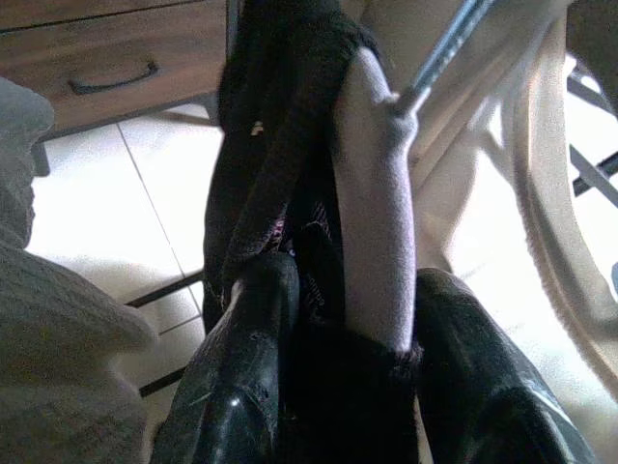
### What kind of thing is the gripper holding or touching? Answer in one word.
Fabric

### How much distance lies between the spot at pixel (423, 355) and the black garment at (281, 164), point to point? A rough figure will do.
5 centimeters

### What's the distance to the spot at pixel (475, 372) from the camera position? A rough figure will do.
6 centimeters

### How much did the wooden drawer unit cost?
Can't tell from the photo.

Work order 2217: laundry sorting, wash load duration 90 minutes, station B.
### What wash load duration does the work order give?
The work order gives a wash load duration of 90 minutes.

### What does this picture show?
A gripper's two dark, shiny fingers are at a piece of black fabric with a pale greyish section, above a white tiled floor with a wooden drawer unit nearby.

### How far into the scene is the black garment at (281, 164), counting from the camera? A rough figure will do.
8 centimeters

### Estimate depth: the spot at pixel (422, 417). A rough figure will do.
7 centimeters

